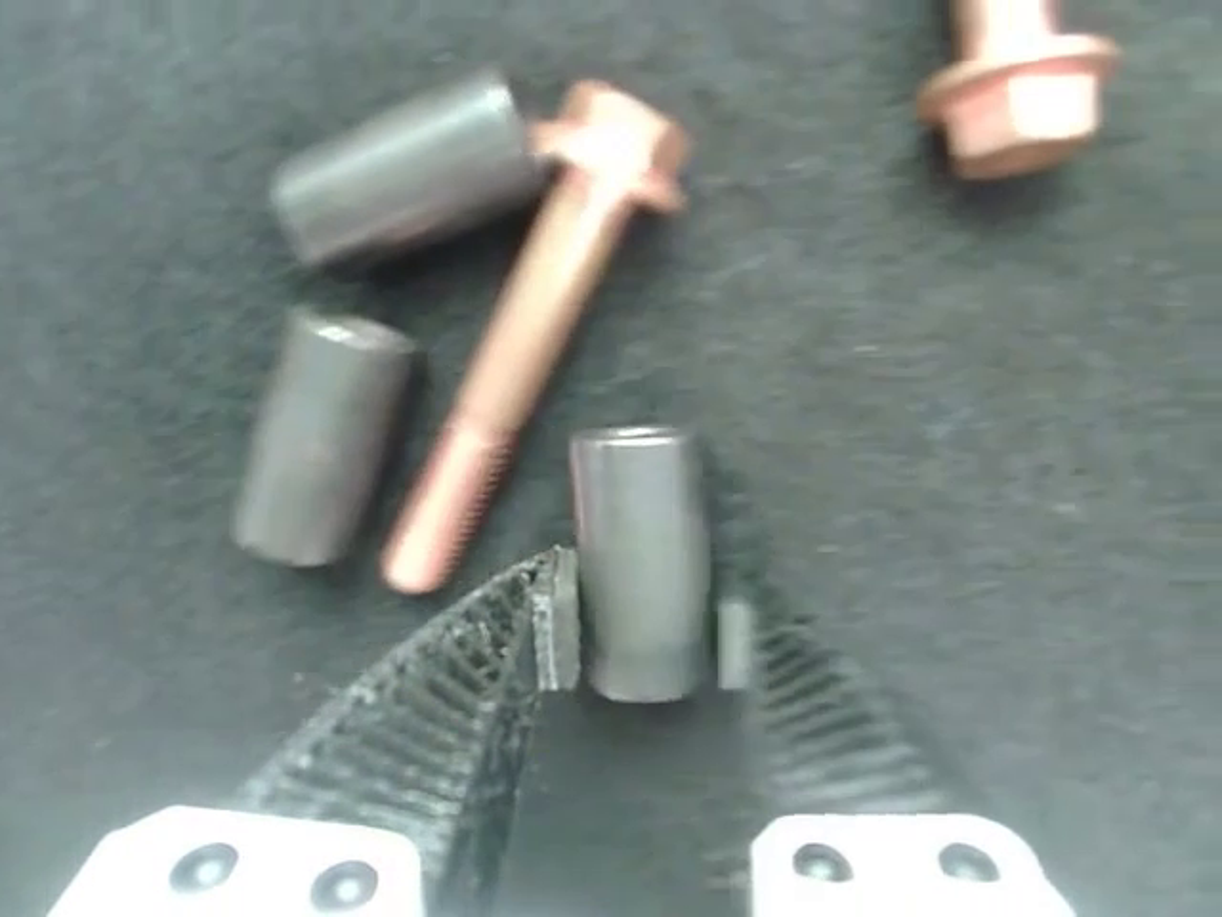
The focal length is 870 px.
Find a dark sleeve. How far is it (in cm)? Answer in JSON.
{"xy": [642, 514], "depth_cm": 11.5}
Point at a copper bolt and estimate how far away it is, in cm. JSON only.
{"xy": [524, 362], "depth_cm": 12.7}
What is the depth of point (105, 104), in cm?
16.2
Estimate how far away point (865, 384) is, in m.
0.12
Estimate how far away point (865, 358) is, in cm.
12.3
